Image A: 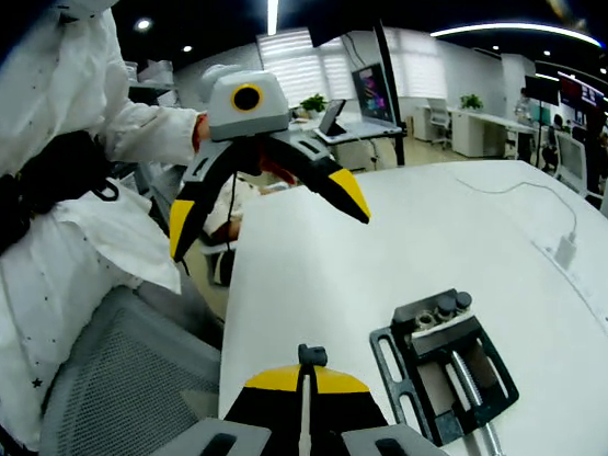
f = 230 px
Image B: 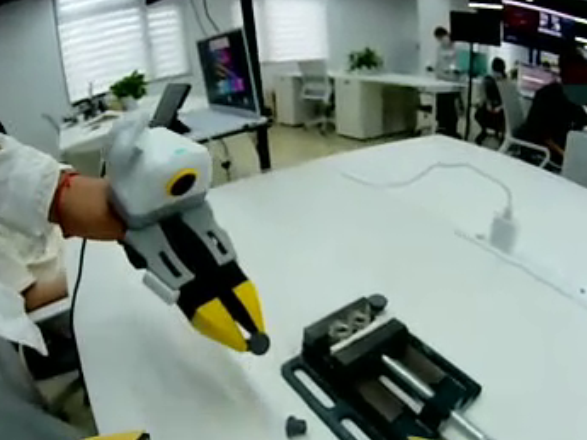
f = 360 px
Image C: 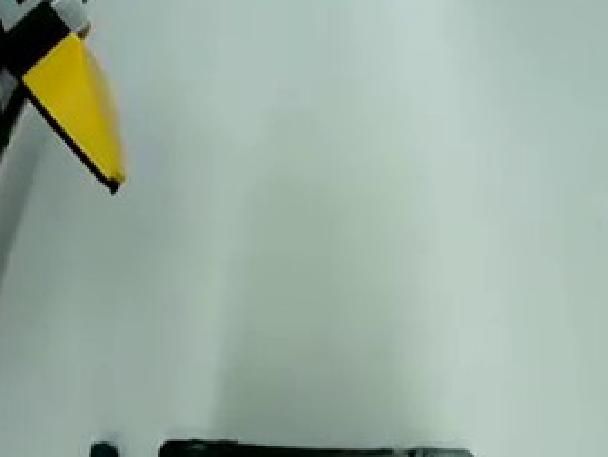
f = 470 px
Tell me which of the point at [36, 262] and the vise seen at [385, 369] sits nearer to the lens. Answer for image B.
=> the vise seen at [385, 369]
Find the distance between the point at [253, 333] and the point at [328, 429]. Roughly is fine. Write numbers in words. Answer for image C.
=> two inches
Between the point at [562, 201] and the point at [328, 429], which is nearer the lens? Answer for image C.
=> the point at [328, 429]
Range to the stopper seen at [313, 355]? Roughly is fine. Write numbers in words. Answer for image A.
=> four inches
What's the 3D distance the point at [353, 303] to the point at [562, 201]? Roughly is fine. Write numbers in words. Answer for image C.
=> five inches
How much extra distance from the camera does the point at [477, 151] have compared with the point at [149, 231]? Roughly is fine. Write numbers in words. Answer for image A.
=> one hundred eight inches
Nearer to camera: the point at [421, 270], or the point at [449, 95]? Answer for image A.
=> the point at [421, 270]
